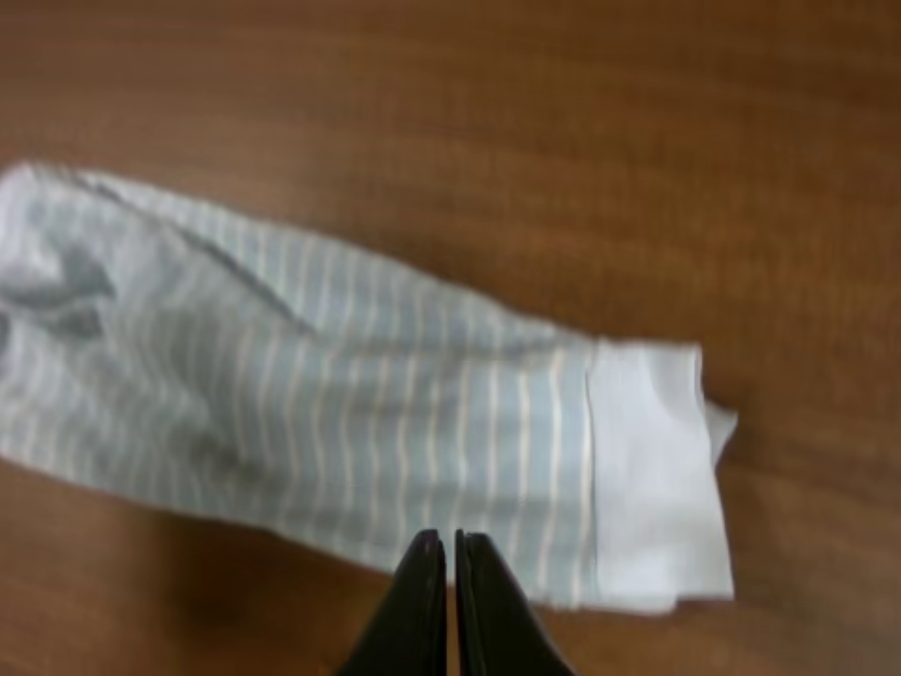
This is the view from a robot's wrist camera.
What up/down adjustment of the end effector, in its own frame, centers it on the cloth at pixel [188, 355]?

down: 0.030 m

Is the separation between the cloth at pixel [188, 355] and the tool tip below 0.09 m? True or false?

false

